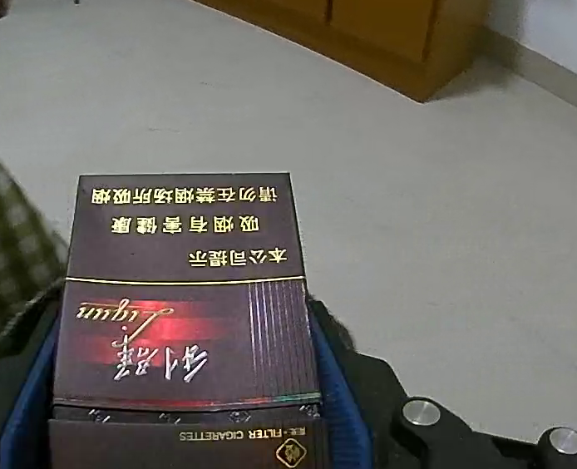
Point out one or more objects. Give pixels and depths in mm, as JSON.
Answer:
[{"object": "dark cigarette box", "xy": [188, 350], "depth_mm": 90}]

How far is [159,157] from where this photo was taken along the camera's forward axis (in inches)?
42.58

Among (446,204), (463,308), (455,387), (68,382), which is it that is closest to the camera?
(68,382)

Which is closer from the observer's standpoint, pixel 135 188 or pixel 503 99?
pixel 135 188

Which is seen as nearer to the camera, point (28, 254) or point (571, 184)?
point (28, 254)

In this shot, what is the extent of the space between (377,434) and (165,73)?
137.4 cm

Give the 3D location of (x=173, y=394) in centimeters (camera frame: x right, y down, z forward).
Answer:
(-1.9, 2.8, 8.5)

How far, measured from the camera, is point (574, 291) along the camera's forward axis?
0.939 m

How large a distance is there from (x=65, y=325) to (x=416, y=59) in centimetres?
130.6

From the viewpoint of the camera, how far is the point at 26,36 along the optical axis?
4.723 ft

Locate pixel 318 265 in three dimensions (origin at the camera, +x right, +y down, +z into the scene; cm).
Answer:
(5.3, 5.5, 91.9)

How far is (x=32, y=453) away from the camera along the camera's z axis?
71 mm

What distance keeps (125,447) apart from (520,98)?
161.8 cm

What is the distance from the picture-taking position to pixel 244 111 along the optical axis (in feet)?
4.025

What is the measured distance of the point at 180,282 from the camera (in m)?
0.098

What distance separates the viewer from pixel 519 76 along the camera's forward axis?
60.94 inches

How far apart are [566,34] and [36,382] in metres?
1.698

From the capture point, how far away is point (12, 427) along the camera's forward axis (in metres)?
0.067
